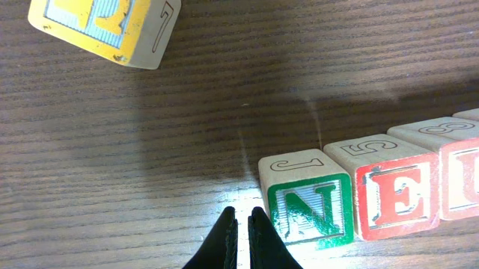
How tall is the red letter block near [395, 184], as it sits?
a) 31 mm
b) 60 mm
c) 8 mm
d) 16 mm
a
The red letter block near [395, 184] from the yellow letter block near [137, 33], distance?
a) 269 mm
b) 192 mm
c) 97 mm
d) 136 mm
c
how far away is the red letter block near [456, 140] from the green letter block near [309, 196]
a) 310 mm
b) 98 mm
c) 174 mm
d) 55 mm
d
